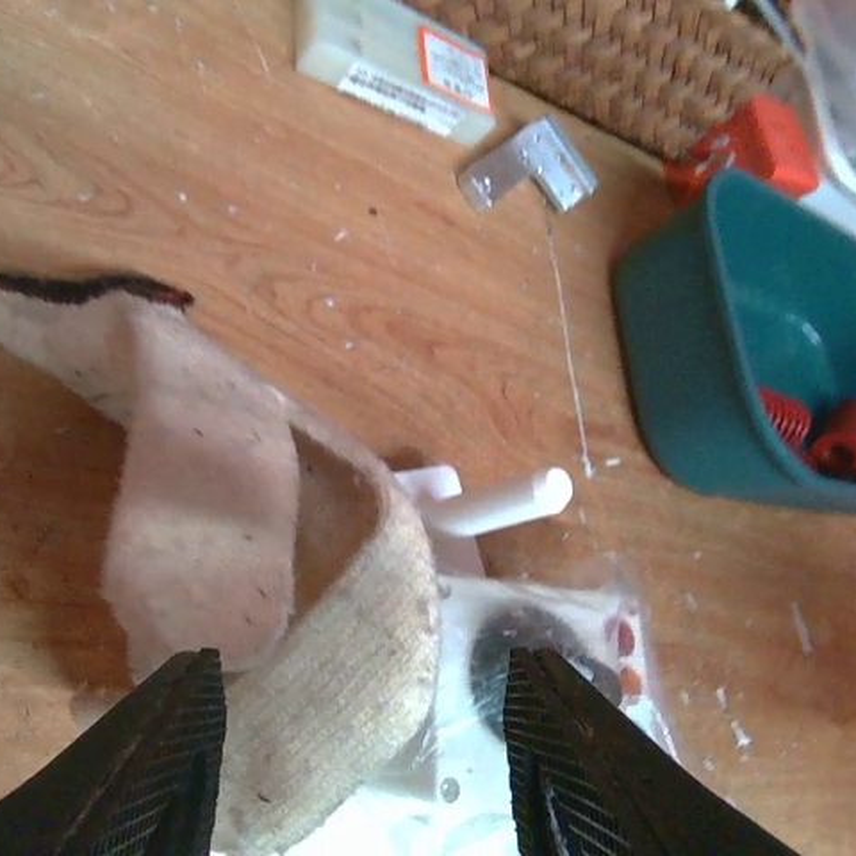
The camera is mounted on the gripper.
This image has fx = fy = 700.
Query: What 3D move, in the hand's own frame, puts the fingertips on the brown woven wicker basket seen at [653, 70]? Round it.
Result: 15 centimetres to the right; 9 centimetres up; 33 centimetres forward
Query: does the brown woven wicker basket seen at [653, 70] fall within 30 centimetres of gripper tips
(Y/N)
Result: N
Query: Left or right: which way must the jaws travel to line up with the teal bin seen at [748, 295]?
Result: right
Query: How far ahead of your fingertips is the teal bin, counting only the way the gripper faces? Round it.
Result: ~36 centimetres
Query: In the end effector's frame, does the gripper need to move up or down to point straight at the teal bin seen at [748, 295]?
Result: down
